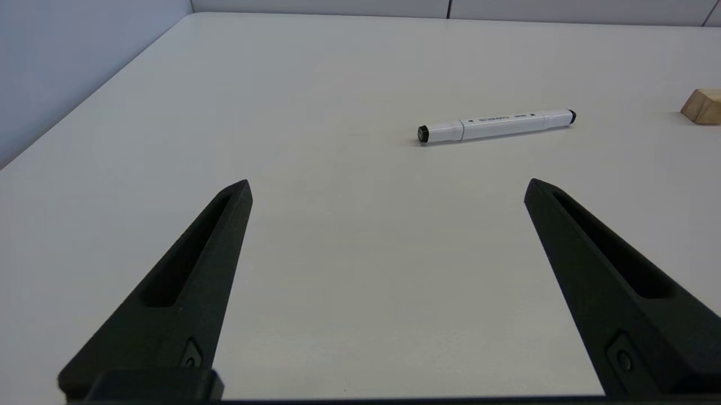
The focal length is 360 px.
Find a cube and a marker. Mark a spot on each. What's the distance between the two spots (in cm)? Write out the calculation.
Cube: pixel (701, 105), depth ≈ 34.0 cm
Marker: pixel (495, 125), depth ≈ 31.3 cm
Difference across the image ≈ 20.6 cm
Depth difference = 34.0 - 31.3 = 2.7 cm
Distance = √(difference across the image² + depth difference²) = √(20.6² + 2.7²) = 20.8 cm
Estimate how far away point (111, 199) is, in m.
0.25
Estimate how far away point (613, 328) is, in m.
0.08
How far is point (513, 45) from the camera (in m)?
0.49
